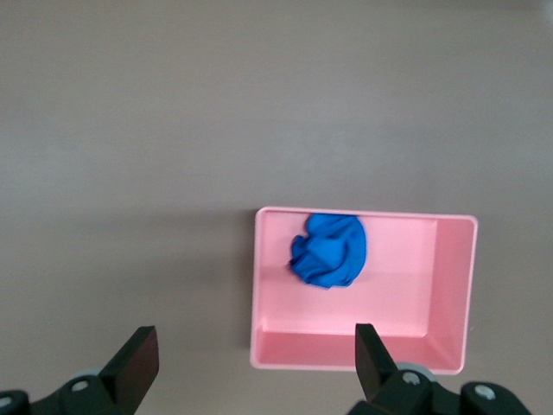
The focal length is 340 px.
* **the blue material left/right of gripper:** right
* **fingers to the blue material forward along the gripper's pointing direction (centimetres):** 37.7
